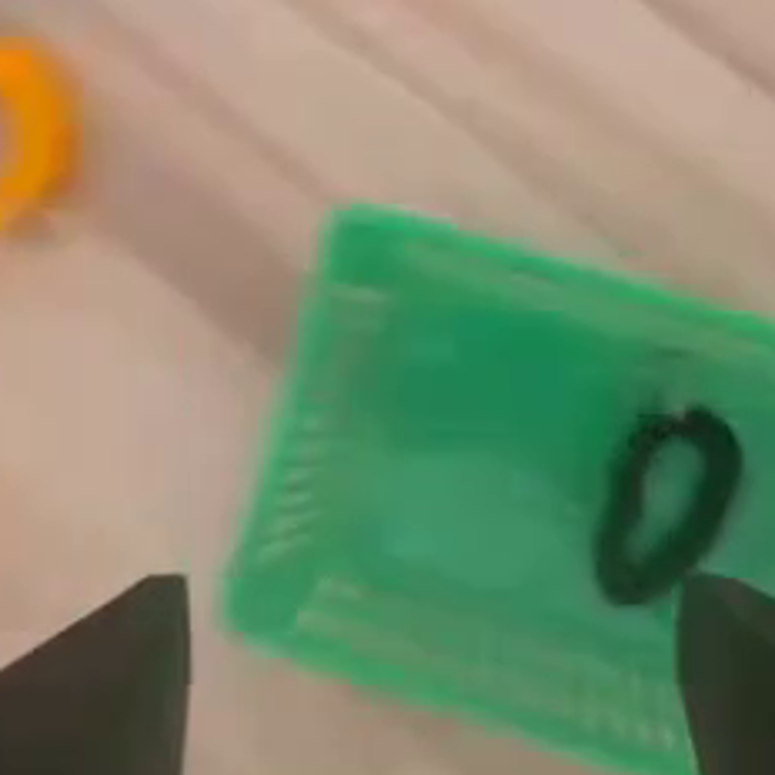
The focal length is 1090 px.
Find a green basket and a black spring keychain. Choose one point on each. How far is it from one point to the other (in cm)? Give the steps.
Green basket: at (489, 359), depth ≈ 31.3 cm
Black spring keychain: at (636, 576), depth ≈ 30.1 cm
Gap in the image plane ≈ 7.3 cm
Depth gap = 31.3 − 30.1 = 1.2 cm
Total distance = √(gap in the image plane² + depth gap²) = √(7.3² + 1.2²) = 7.4 cm
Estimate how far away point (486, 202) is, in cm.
31.1
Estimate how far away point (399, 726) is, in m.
0.33
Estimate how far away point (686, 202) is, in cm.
30.2
